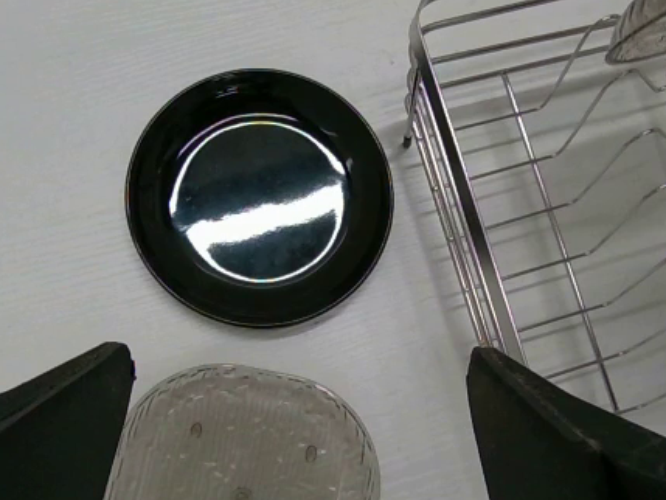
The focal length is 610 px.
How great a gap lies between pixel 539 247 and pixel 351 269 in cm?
12.1

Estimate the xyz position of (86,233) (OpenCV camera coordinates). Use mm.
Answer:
(-142, -9, 348)

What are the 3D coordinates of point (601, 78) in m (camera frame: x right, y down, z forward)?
(0.175, -0.111, 0.407)

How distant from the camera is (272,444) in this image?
13.05 inches

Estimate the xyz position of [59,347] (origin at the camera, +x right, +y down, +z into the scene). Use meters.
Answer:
(-0.153, 0.054, 0.334)

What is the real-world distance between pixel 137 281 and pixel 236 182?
8.1cm

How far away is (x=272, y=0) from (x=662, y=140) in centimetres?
26.6

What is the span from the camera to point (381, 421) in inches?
13.66

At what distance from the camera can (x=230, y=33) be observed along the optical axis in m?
0.383

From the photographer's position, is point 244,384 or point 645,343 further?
point 645,343

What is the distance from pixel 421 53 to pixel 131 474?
0.260 m

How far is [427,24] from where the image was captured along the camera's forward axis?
400 mm

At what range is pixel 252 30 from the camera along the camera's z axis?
385mm

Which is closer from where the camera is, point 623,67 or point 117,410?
point 117,410

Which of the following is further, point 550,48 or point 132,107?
point 550,48

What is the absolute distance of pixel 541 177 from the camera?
1.267ft

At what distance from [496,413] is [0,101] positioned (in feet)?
1.143

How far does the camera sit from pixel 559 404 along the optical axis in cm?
10.2

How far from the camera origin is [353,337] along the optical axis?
35.4 centimetres

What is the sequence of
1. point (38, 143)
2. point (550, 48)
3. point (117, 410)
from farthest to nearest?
point (550, 48) → point (38, 143) → point (117, 410)

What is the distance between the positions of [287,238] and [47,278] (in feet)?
0.455

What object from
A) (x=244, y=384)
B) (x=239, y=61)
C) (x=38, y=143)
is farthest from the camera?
(x=239, y=61)

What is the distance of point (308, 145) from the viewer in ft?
1.192
